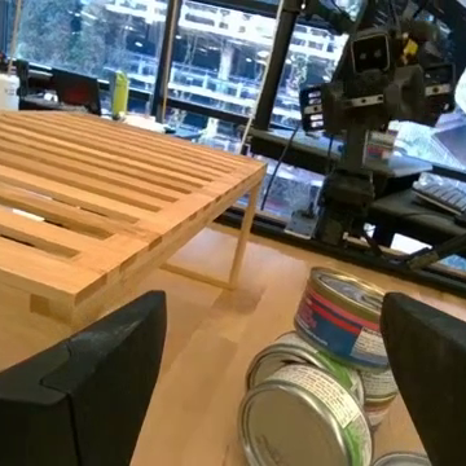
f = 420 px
[INFO] the lid at (352, 293) lateral offset from jaws: Right: 7.3 centimetres
[INFO] forward distance from the gripper tips along the gripper's axis to the lid at (352, 293): 17.5 centimetres
